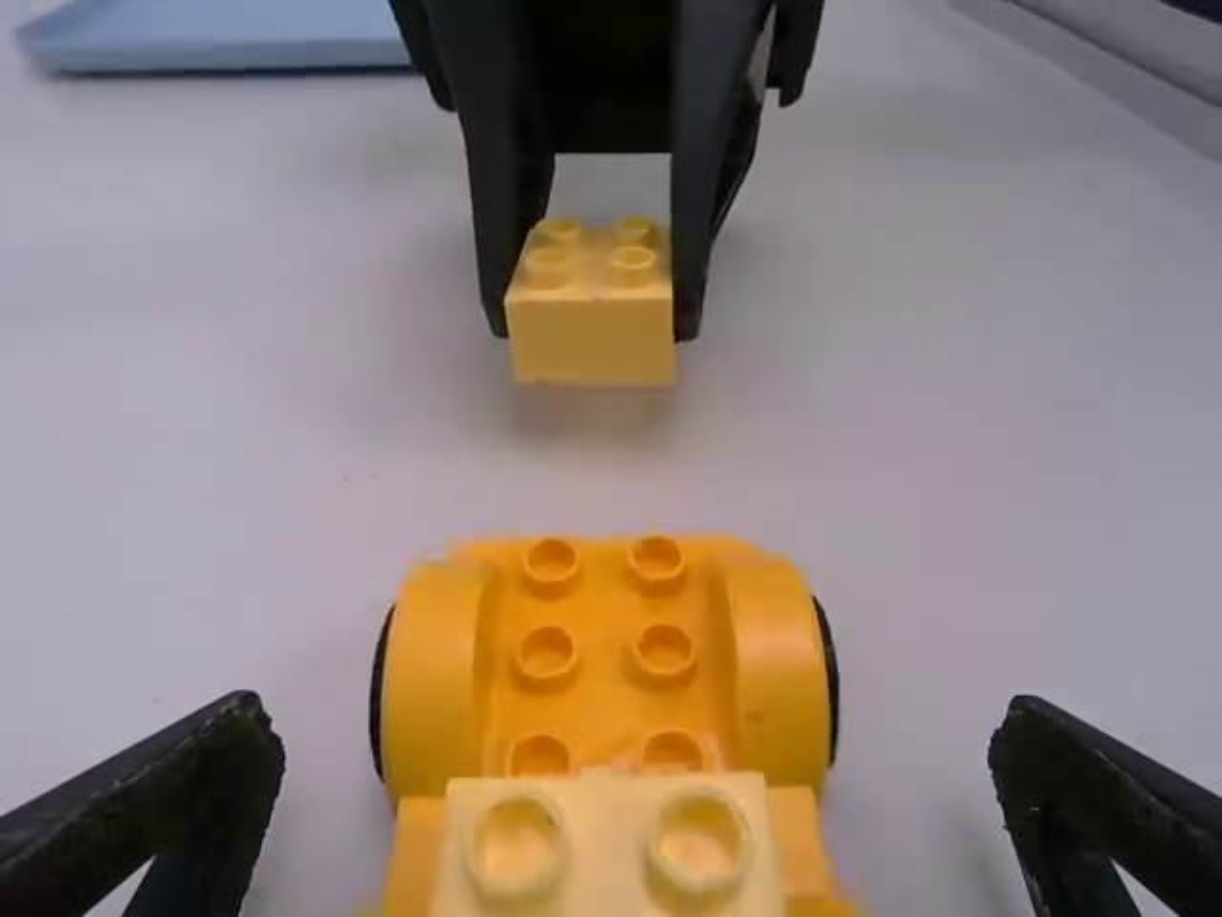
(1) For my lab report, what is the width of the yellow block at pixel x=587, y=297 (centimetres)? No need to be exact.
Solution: 3 centimetres
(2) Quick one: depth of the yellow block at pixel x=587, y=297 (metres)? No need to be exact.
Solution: 0.14 metres
